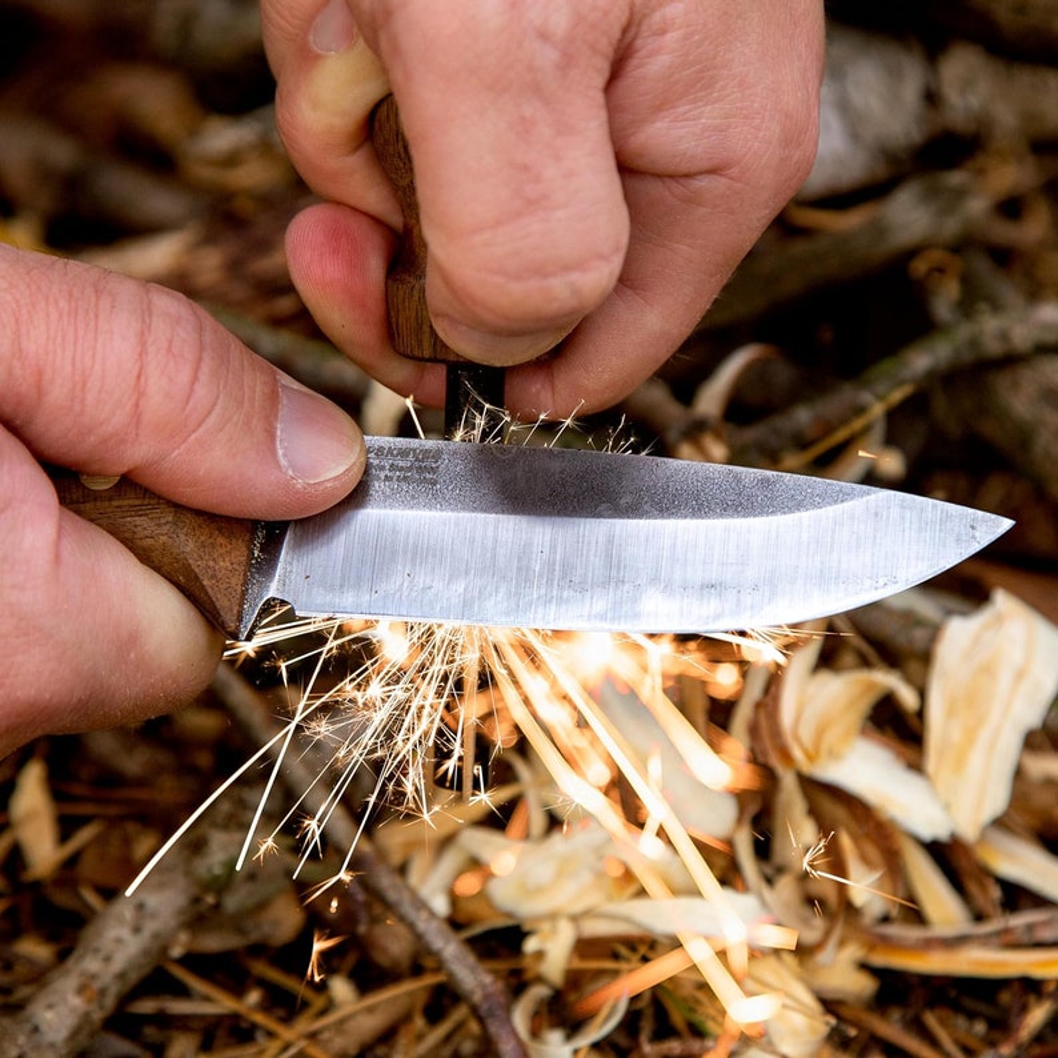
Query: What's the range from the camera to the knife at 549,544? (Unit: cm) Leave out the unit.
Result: 24.6
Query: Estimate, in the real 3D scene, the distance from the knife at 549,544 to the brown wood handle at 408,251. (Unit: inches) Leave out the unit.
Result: 1.8
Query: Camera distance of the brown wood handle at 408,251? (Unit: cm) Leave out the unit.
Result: 24.9
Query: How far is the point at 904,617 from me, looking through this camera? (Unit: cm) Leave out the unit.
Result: 29.8
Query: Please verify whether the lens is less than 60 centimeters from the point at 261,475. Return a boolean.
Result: true
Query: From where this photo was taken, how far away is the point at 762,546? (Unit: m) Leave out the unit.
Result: 0.243
